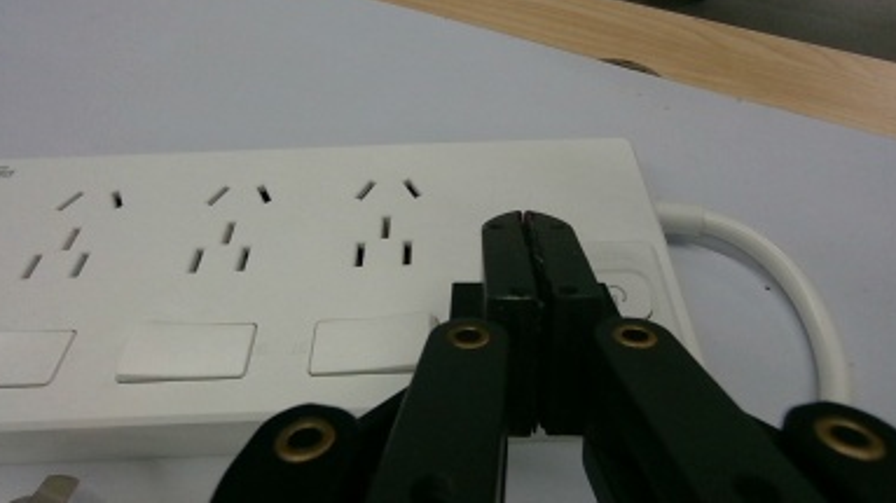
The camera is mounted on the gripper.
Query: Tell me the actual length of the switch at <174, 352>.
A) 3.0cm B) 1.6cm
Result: A)
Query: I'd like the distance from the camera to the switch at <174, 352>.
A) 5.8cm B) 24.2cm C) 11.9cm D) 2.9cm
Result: C)
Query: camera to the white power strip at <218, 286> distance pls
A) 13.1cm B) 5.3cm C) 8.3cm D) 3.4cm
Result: A)
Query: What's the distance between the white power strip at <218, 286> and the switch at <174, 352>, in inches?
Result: 0.7in
